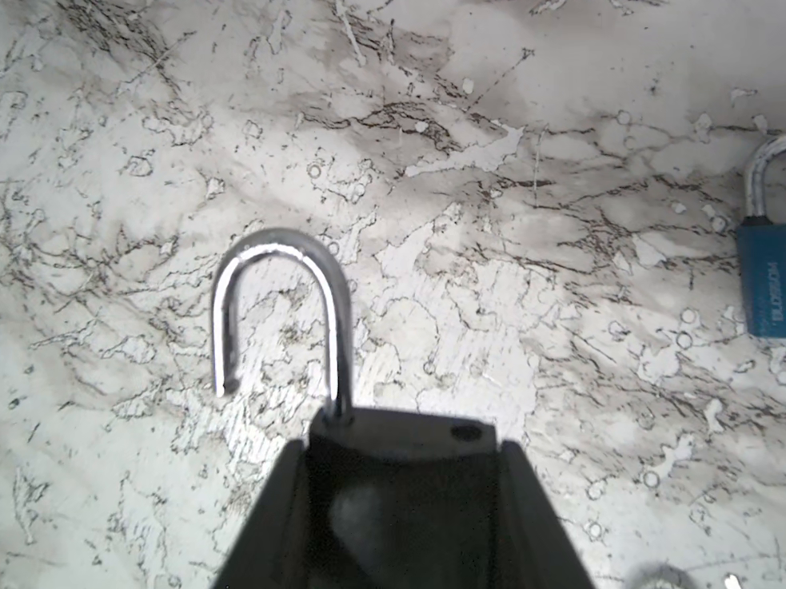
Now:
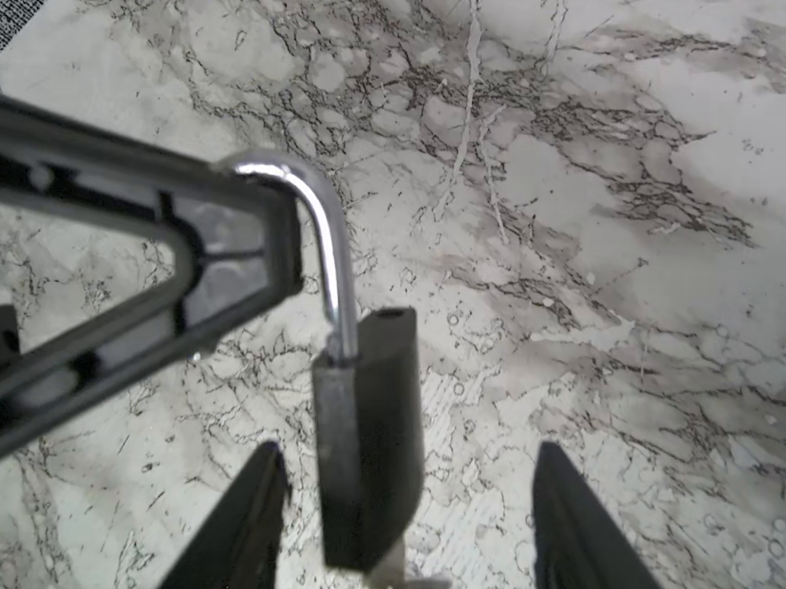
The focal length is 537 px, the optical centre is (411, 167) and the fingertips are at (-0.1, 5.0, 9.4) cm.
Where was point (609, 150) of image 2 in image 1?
out of view
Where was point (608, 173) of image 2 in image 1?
out of view
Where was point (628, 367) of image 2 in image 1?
[518, 183]
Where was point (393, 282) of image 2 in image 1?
[236, 141]
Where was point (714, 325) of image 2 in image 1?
[614, 113]
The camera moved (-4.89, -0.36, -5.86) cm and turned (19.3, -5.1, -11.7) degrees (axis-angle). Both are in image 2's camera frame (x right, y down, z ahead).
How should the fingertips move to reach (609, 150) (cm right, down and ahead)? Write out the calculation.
In image 1: out of view, so can't triangulate
Depth by eye ≈ 28.9 cm
Right of the camera = (x − centre x) × depth ÷ focal length = (609 − 411) × 28.9 ÷ 537 = 10.7 cm
Down from the camera = (y − centre y) × depth ÷ focal length = (150 − 167) × 28.9 ÷ 537 = -0.9 cm
From the fingertips = (right, down, depth) − fingertips = (10.7, -0.9, 28.9) − (-0.1, 5.0, 9.4) = (10.8, -5.9, 19.5) cm
Between the fingers? no
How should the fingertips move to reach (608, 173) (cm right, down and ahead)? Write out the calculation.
In image 1: out of view, so can't triangulate
Depth by eye ≈ 28.3 cm
Right of the camera = (x − centre x) × depth ÷ focal length = (608 − 411) × 28.3 ÷ 537 = 10.4 cm
Down from the camera = (y − centre y) × depth ÷ focal length = (173 − 167) × 28.3 ÷ 537 = 0.3 cm
From the fingertips = (right, down, depth) − fingertips = (10.4, 0.3, 28.3) − (-0.1, 5.0, 9.4) = (10.5, -4.7, 18.9) cm
Between the fingers? no
